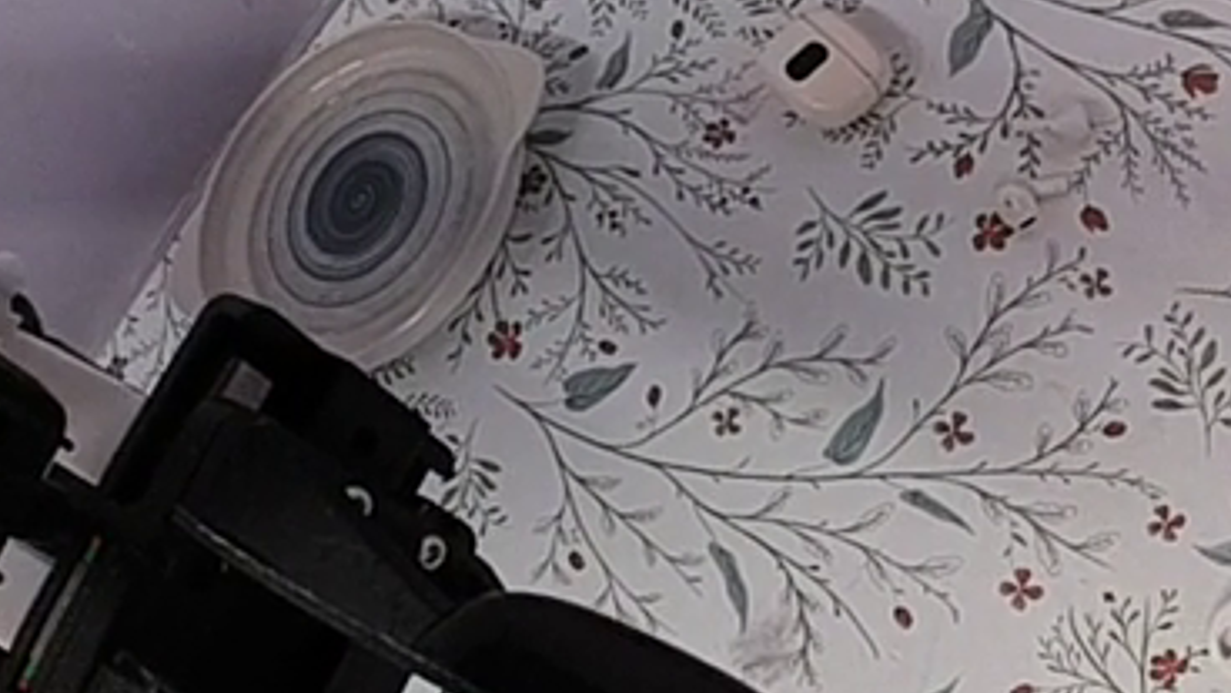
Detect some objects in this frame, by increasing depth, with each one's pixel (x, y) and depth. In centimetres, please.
- small white plastic piece: [1018, 205], 42.1 cm
- small white plastic piece: [1068, 132], 42.8 cm
- small white plastic piece: [831, 71], 45.4 cm
- white oval object: [369, 189], 52.5 cm

